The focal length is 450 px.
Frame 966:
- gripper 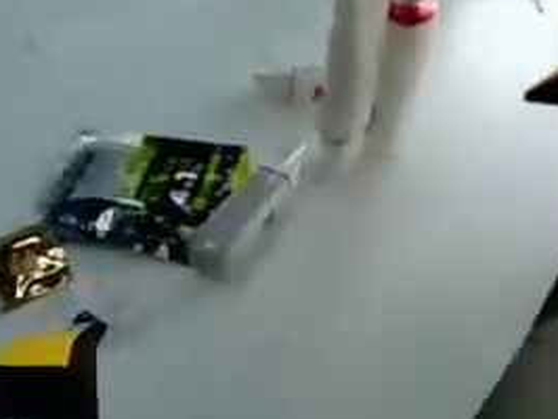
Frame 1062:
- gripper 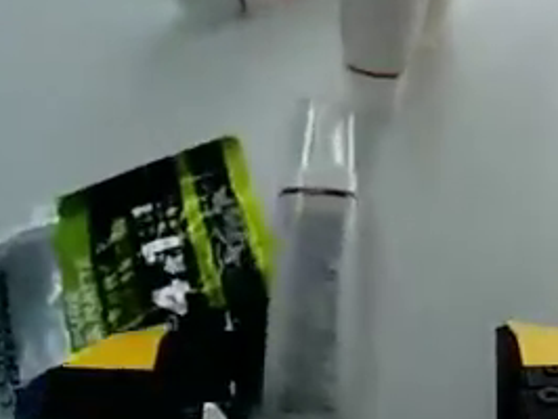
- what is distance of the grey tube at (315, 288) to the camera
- around 141 mm
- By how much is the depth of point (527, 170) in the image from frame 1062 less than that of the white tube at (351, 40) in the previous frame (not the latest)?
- 87 mm
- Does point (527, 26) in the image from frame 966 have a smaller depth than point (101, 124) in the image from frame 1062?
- no
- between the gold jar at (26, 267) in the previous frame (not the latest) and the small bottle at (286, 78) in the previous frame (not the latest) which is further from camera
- the small bottle
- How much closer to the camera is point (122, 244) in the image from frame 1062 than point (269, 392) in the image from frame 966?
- 46 mm
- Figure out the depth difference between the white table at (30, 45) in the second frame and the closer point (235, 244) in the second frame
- around 71 mm
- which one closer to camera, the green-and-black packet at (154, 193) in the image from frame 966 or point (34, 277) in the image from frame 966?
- point (34, 277) in the image from frame 966
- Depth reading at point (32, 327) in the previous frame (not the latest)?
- around 244 mm
